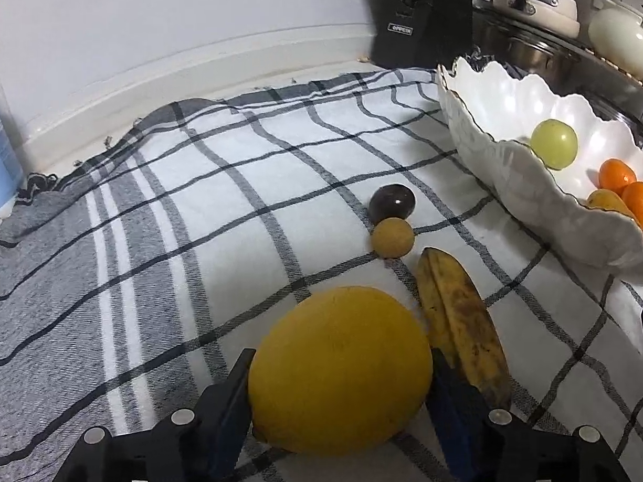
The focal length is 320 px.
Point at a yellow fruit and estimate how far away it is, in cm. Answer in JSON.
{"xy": [339, 373], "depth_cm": 8.0}
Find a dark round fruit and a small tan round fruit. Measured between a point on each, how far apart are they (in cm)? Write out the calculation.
Dark round fruit: pixel (392, 200), depth ~ 17.8 cm
Small tan round fruit: pixel (392, 238), depth ~ 16.4 cm
Offset across the image ~ 2.4 cm
Depth offset = 17.8 - 16.4 = 1.4 cm
Straight-line distance = sqrt(offset across the image**2 + depth offset**2) = sqrt(2.4**2 + 1.4**2) = 2.8 cm
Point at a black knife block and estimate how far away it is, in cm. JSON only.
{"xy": [427, 32], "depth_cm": 34.1}
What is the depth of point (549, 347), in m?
0.144
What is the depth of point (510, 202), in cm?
17.2
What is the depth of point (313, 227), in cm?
18.8
